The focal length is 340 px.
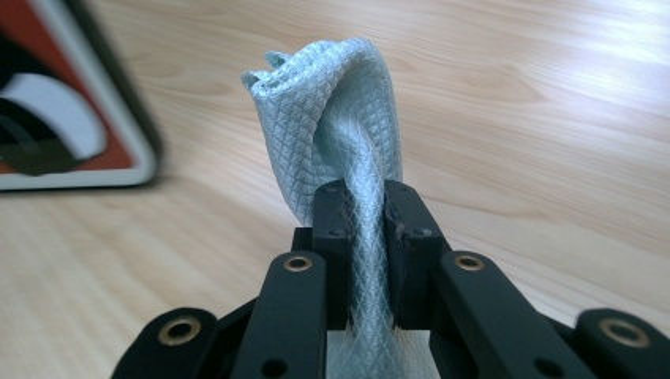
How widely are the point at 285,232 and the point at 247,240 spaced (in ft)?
0.060

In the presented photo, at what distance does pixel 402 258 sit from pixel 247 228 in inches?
4.05

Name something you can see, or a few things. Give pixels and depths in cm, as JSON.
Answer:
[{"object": "pale blue waffle-textured cloth", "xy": [340, 127], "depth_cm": 9.7}]

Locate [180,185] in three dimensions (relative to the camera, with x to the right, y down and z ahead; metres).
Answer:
(-0.081, -0.002, 0.183)

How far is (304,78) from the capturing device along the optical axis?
3.43 inches

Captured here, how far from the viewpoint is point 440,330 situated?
0.072m

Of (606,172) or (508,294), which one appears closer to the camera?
(508,294)

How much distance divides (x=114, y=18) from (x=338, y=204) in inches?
12.54

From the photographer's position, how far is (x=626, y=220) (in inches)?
5.19

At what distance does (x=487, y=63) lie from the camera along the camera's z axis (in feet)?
0.597

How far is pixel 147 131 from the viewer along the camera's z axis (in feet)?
0.552

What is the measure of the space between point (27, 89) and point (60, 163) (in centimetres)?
4.3

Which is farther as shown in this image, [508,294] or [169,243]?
[169,243]

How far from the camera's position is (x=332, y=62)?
0.089m

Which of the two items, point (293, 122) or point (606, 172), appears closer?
point (293, 122)

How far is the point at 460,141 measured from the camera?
0.529ft

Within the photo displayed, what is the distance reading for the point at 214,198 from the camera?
175mm

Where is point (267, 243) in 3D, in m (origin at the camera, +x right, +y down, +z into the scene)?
(-0.030, 0.025, 0.156)
